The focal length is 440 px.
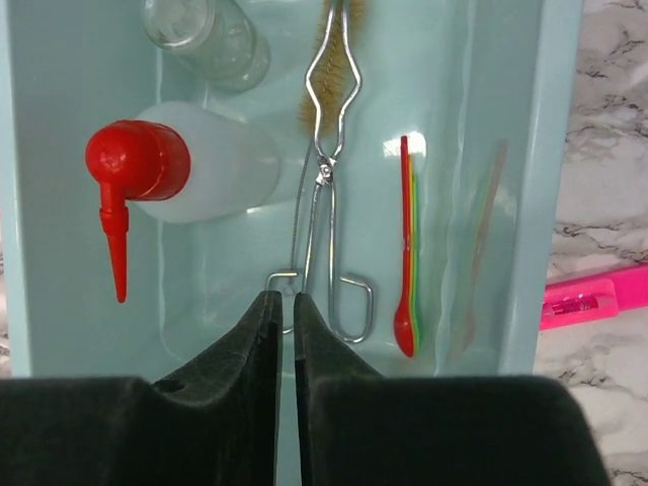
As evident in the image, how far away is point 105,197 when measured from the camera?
6.52 inches

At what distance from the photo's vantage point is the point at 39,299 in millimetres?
188

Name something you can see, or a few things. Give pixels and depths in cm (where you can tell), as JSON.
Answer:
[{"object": "little glass beaker", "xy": [211, 35]}, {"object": "red-handled spoon", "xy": [406, 253], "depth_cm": 29.2}, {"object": "pale teal plastic bin", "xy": [8, 203], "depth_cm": 17.5}]

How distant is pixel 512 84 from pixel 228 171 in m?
0.129

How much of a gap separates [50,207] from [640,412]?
0.365 metres

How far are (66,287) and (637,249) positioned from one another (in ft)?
1.060

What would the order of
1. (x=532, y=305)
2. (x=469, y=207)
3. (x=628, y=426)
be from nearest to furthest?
(x=532, y=305)
(x=469, y=207)
(x=628, y=426)

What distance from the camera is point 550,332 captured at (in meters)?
0.290

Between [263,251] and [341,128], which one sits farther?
[263,251]

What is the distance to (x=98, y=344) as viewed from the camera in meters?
0.226

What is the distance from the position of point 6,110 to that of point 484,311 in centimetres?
21.1

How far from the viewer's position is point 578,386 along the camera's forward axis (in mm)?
294

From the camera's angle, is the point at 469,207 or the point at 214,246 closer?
the point at 469,207

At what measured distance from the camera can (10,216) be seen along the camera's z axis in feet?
0.578

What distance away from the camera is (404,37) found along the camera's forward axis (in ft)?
0.895

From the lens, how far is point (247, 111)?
0.972 feet

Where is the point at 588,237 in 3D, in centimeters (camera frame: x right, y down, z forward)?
(16.4, -0.3, 27.9)

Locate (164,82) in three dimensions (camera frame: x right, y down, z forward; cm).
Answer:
(-9.9, -9.9, 26.7)
